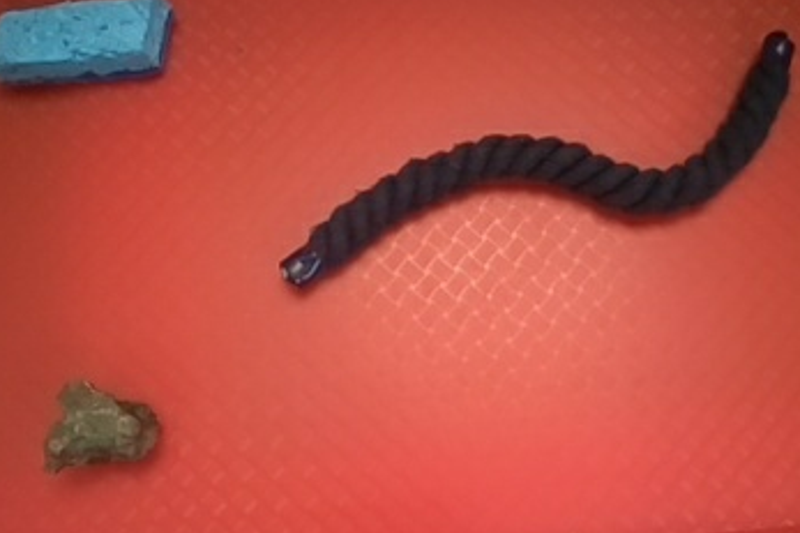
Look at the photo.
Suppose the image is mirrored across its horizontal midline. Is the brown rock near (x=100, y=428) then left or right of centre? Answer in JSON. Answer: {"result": "left"}
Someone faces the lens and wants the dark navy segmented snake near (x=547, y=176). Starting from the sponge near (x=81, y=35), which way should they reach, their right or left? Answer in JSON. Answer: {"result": "left"}
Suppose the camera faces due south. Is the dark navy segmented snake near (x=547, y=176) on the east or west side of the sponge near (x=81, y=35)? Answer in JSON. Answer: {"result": "west"}
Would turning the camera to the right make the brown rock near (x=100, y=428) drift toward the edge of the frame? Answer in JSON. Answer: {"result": "yes"}
